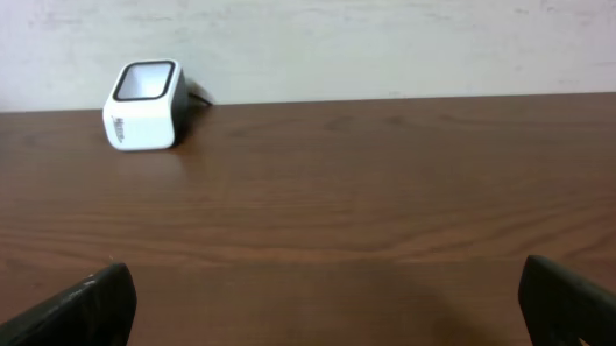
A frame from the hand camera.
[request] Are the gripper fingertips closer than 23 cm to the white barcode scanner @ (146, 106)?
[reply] no
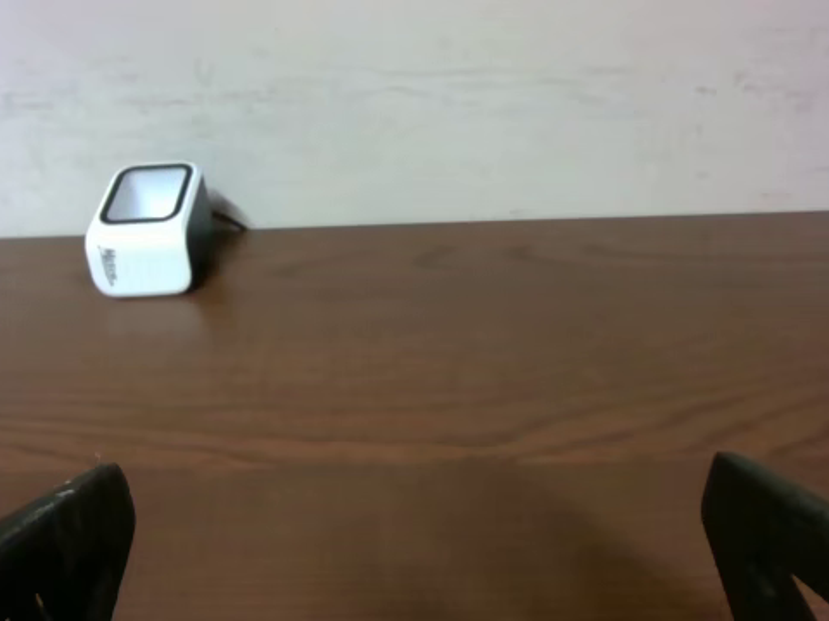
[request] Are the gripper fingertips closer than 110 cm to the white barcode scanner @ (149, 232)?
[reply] yes
